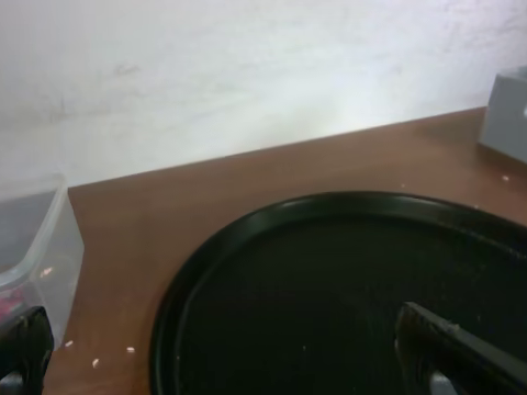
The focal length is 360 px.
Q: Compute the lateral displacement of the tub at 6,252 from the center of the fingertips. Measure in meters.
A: Maybe 0.270 m to the left.
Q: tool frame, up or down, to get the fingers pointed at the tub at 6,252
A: Go down.
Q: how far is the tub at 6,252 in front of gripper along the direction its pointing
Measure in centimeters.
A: 28.8 cm ahead.
